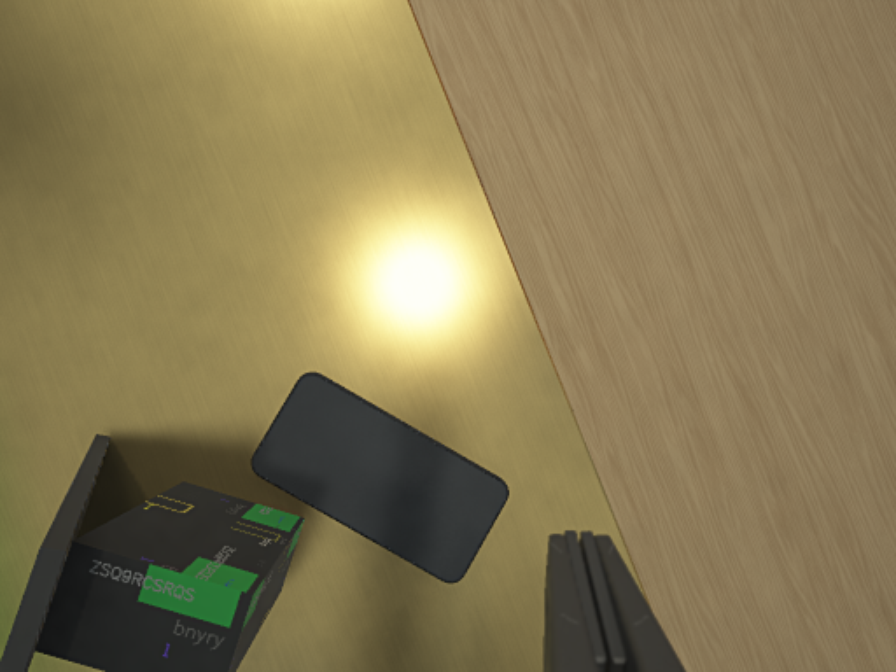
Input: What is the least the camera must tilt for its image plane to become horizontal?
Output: 4°
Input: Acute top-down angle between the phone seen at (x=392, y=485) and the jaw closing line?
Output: 30°
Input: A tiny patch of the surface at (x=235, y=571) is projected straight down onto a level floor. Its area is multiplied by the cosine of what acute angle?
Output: 90°
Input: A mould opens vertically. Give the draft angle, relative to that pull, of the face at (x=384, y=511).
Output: 90°
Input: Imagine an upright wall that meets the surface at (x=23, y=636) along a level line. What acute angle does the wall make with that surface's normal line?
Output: 22°
